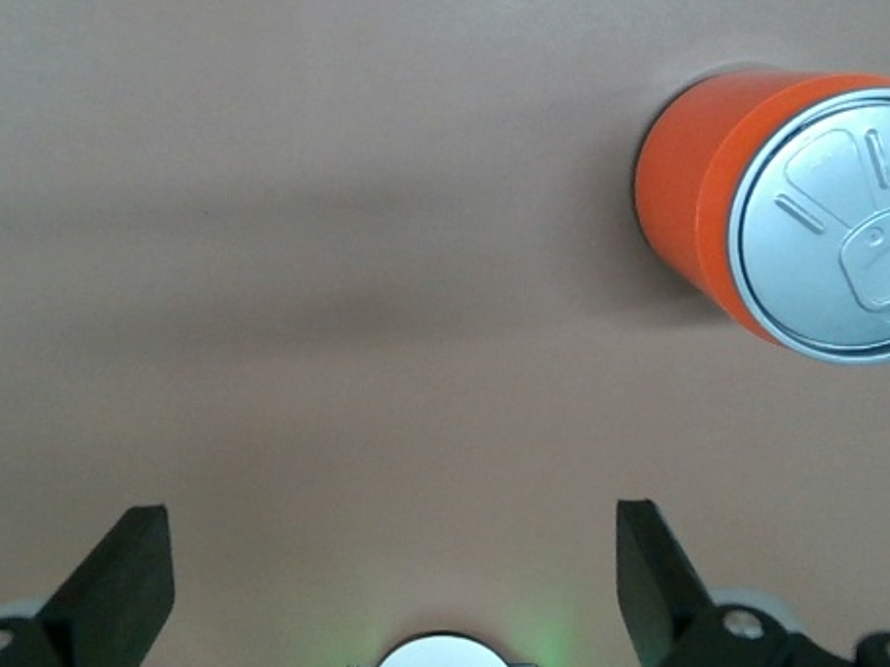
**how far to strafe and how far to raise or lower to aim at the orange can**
right 0.236 m, up 0.048 m

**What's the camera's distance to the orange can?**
0.430 m

